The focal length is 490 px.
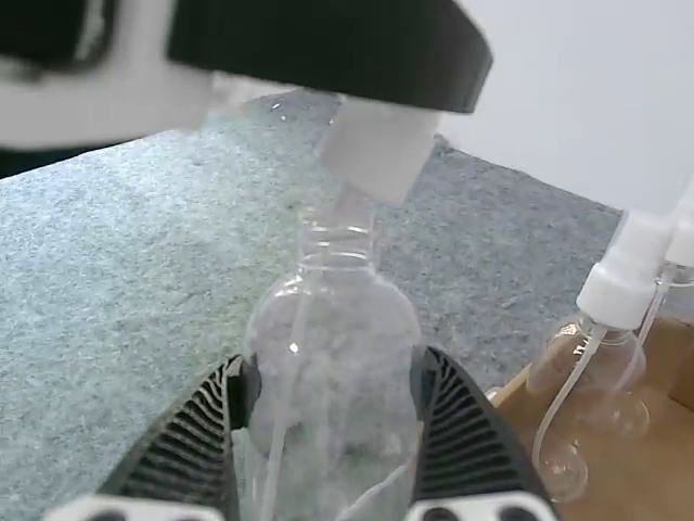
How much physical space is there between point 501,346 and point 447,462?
297mm

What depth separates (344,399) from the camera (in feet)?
0.393

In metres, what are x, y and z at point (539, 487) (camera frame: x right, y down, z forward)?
(0.030, 0.037, 0.080)

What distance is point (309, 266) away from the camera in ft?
0.378

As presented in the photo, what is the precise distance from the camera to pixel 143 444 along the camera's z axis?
88 mm

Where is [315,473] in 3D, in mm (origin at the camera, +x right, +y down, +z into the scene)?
(-11, 54, 126)

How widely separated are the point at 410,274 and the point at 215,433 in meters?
0.345

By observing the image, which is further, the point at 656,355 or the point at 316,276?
the point at 656,355

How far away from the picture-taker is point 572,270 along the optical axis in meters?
0.445

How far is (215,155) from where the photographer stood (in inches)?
23.12

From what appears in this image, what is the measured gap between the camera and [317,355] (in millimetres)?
117

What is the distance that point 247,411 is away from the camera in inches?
4.72

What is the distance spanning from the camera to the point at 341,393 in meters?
0.119

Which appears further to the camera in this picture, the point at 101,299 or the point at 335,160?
the point at 101,299

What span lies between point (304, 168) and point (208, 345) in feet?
0.903

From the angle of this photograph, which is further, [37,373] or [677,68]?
[677,68]

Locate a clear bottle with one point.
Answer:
[331,325]

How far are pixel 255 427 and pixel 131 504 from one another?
0.048 metres
